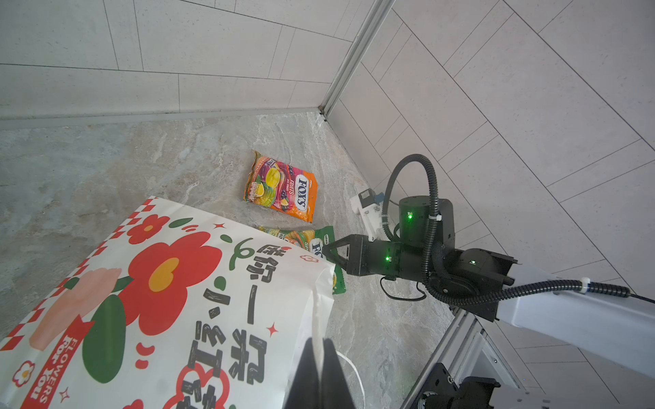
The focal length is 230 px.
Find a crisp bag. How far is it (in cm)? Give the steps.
Location: (280, 188)
Opposite edges: (249, 175), (316, 198)
Apparent span = √((316 - 249)² + (198 - 175)²) = 71 px
True span ≈ 16.8 cm
Depth = focal length × true span / apparent span = 230 × 16.8 / 71 = 54.4 cm
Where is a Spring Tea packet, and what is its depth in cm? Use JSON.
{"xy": [308, 239], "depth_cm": 51.8}
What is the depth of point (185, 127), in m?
0.51
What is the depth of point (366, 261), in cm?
39.2
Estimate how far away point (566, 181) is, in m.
0.45
